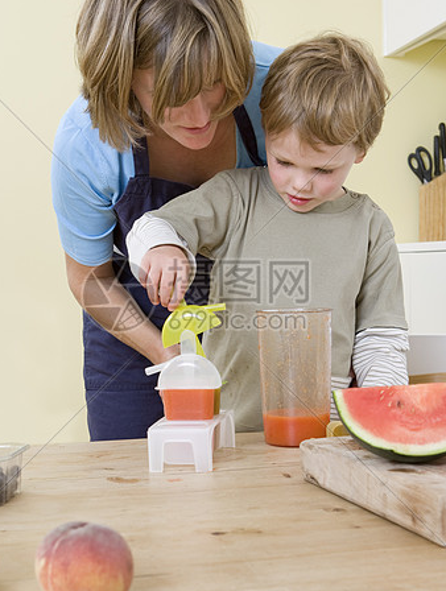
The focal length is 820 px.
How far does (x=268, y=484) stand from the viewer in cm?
93

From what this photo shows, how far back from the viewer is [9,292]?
285cm

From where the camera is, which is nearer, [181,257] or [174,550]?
[174,550]

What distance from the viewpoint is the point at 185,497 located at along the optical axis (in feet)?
2.87

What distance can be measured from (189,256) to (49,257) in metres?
1.68

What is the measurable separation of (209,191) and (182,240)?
0.44 ft

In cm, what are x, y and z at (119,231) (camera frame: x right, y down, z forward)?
(-21, -13, 163)

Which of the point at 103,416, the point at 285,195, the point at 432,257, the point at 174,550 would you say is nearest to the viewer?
the point at 174,550

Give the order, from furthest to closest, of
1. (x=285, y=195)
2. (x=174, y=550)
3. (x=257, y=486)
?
1. (x=285, y=195)
2. (x=257, y=486)
3. (x=174, y=550)

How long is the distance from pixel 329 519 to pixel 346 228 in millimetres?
767

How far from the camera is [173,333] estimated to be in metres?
1.13

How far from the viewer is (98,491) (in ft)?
2.99

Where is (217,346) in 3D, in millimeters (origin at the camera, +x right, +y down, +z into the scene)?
(-11, 92, 1474)

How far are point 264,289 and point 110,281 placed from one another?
1.25 feet

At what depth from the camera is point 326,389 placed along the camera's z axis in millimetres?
1157

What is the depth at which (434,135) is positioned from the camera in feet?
10.2

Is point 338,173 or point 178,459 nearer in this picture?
point 178,459

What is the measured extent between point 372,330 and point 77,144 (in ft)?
2.07

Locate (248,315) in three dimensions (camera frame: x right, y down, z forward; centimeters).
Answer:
(5, 4, 144)

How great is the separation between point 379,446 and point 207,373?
27cm

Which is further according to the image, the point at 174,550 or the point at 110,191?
the point at 110,191

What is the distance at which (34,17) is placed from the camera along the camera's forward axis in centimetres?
281

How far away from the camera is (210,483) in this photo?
937 mm
